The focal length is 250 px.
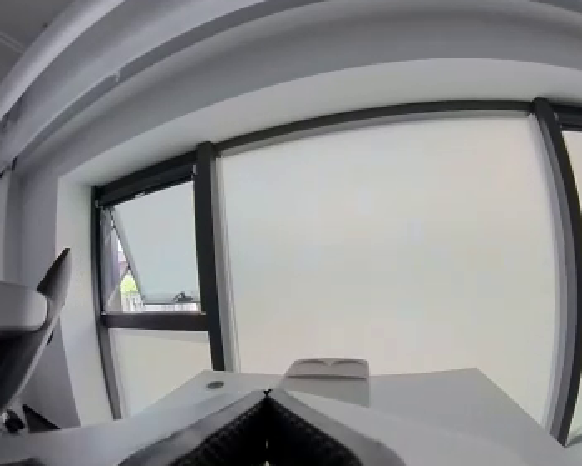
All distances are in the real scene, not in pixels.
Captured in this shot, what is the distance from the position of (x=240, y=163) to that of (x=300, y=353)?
96.4 centimetres

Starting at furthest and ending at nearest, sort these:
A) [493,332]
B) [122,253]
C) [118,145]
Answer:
[122,253] → [118,145] → [493,332]

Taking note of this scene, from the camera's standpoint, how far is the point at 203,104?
938 millimetres

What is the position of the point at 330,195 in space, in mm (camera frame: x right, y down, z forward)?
(174, -167, 1120)

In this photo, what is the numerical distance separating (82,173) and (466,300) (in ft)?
6.787

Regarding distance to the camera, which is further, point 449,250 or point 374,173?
point 374,173

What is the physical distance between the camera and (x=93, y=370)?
1142 mm

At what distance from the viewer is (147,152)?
1178mm

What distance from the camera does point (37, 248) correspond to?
1155 millimetres

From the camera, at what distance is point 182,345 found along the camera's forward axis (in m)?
1.174

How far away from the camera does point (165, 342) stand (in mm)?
1205

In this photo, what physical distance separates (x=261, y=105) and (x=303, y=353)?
1.079 meters

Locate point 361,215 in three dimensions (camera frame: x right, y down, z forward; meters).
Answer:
(0.303, -0.078, 1.074)

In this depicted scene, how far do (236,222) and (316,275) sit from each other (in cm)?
46.4

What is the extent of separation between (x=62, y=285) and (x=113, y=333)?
65.46 inches

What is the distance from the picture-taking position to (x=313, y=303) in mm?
1069

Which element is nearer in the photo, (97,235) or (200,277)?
(200,277)

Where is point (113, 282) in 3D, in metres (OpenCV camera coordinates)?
(-1.171, 0.298, 1.406)

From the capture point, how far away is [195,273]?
4.188 feet

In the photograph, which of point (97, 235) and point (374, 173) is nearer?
point (374, 173)

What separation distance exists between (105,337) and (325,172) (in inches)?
64.18

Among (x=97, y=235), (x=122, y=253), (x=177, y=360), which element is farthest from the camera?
(x=122, y=253)

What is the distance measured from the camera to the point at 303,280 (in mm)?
1095
